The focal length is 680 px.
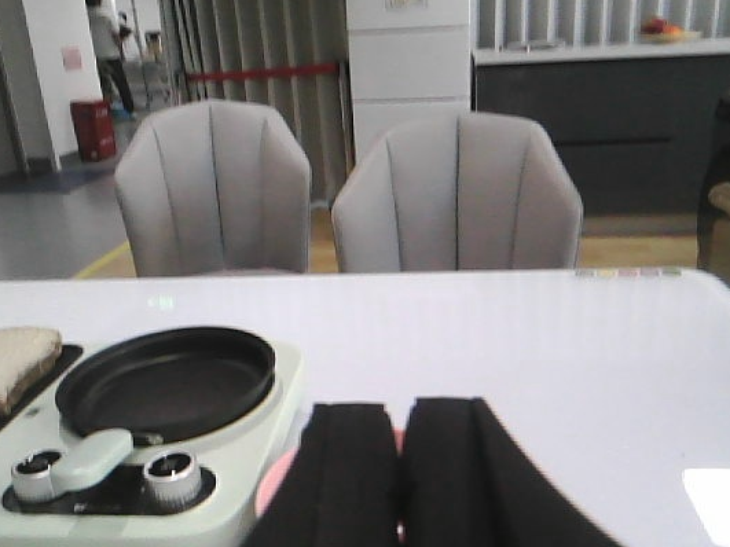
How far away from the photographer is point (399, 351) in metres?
0.723

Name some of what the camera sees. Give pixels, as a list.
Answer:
- pink bowl (279, 481)

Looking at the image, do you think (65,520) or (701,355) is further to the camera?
(701,355)

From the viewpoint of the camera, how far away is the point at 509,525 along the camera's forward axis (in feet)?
0.257

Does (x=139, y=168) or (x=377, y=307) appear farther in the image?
(x=139, y=168)

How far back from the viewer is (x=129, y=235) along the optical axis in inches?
69.69

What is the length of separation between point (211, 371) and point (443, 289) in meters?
0.381

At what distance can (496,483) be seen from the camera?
8.7cm

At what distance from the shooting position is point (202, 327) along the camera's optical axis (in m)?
0.622

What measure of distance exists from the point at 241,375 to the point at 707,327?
0.504 metres

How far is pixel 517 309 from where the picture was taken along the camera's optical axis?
0.806 metres

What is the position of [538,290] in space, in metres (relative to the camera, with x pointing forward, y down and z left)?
(0.861, 0.022, -0.222)

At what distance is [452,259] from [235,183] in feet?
2.376

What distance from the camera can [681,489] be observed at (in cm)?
49.3

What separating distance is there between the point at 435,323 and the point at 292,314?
0.179 metres

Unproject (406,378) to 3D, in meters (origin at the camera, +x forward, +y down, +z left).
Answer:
(0.665, 0.103, -0.041)

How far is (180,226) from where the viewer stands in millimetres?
1842

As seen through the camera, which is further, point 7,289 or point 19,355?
point 7,289
